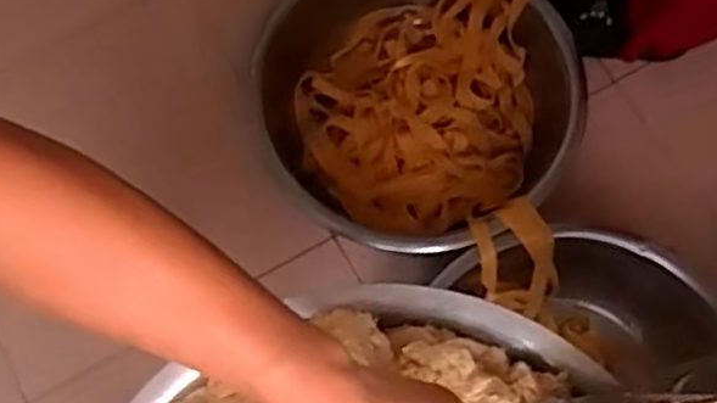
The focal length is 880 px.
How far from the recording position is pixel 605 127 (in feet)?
5.31

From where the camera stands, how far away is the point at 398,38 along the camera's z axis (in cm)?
160.2

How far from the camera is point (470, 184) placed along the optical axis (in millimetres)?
1525

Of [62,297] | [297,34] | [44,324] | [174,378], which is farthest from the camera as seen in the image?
[297,34]

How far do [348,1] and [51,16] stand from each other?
58.3cm

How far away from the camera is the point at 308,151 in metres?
1.53

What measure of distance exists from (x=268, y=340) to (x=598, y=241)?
3.325 ft

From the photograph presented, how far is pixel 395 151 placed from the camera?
153.1cm

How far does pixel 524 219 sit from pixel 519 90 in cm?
29.6

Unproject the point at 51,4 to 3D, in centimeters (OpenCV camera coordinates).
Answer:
(-59.2, -37.8, 171.1)

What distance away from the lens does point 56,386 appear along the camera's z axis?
142.9 cm

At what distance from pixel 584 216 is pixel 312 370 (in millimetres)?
1142

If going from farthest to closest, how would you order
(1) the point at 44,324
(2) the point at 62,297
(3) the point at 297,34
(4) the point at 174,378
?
(3) the point at 297,34
(1) the point at 44,324
(4) the point at 174,378
(2) the point at 62,297

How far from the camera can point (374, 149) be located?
1.54 metres

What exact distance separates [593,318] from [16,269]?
1158 millimetres

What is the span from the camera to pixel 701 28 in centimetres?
147.6

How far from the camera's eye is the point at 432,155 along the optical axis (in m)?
1.52

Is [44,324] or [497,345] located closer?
[497,345]

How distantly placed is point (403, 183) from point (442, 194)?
0.228 feet

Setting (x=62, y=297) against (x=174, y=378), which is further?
(x=174, y=378)

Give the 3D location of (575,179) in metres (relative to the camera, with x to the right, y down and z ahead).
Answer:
(0.373, -0.036, 1.546)

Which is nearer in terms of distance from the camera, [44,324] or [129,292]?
[129,292]

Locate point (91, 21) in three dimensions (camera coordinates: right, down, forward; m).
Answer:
(-0.512, -0.344, 1.705)
